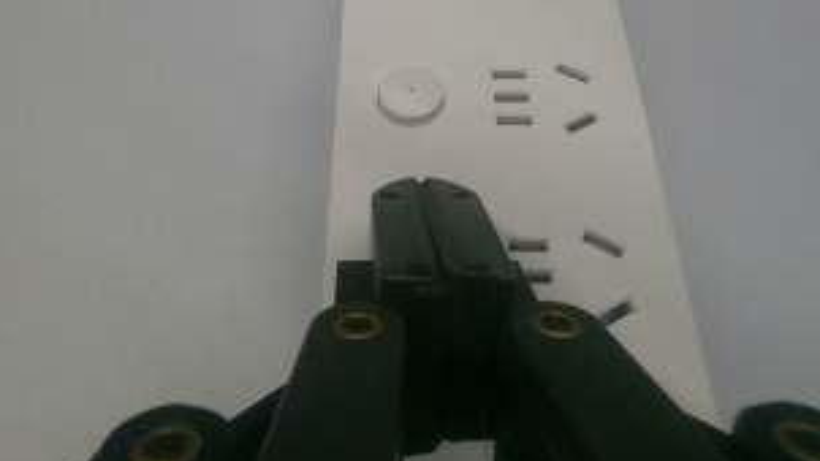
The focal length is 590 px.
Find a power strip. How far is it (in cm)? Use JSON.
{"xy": [490, 104], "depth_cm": 13.2}
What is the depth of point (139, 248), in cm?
15.1
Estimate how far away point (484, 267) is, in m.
0.076
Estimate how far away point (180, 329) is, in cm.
14.0
